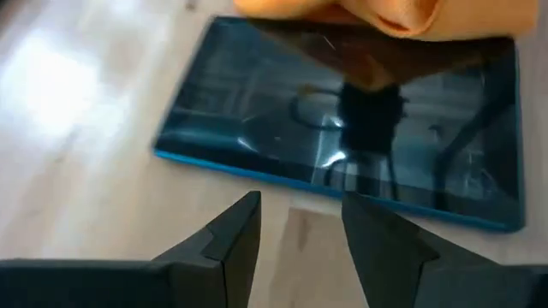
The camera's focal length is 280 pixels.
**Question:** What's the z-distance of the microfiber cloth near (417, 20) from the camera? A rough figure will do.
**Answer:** That's 6 inches.

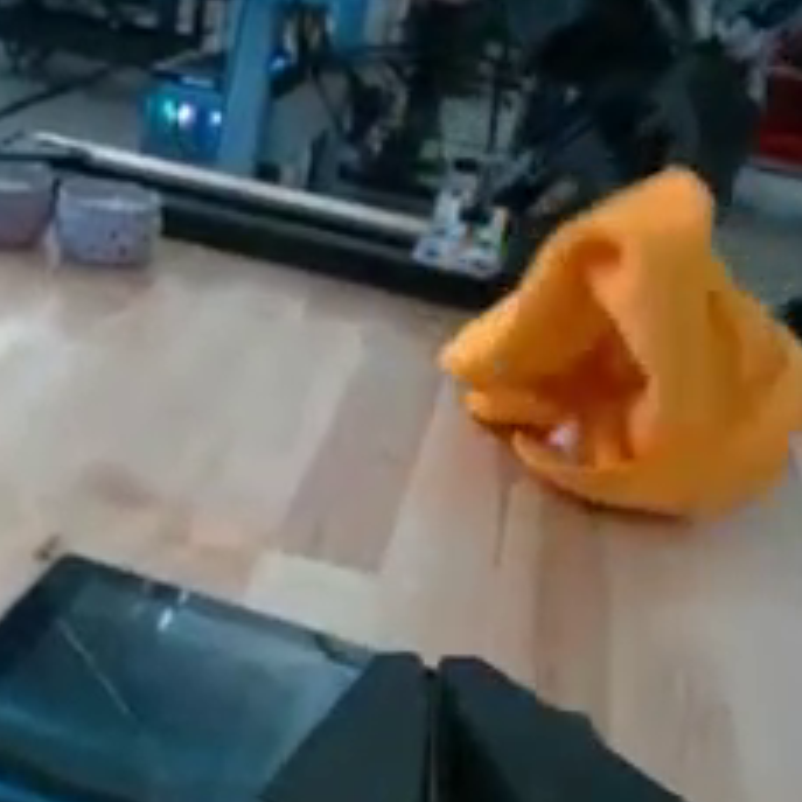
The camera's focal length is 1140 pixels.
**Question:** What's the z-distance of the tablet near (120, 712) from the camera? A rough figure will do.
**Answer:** That's 13 inches.

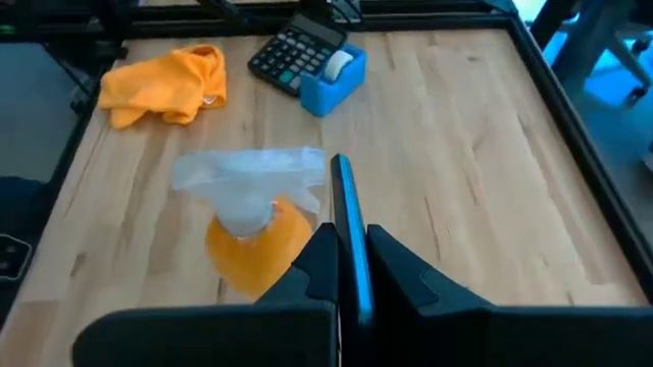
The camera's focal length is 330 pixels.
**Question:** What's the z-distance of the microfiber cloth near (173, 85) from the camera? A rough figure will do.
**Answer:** That's 20 inches.

